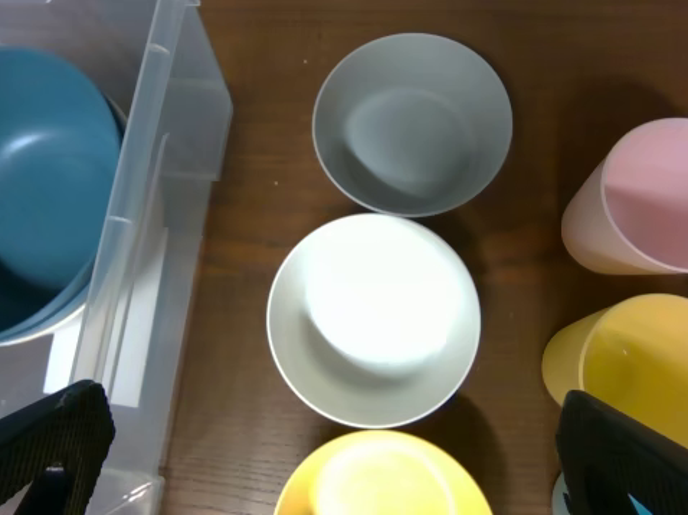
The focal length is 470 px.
[request] What would you say the width of the white bowl at [374, 311] is? Reply in plain English.
[reply] Somewhere near 11.9cm.
[request] Measure the straight-line distance from the pink cup at [671, 210] to the yellow bowl at [377, 472]. Reply in plain English.
[reply] ~23.5cm
[request] Give me the depth of the pink cup. Reply in plain English.
[reply] About 27.3cm from the camera.
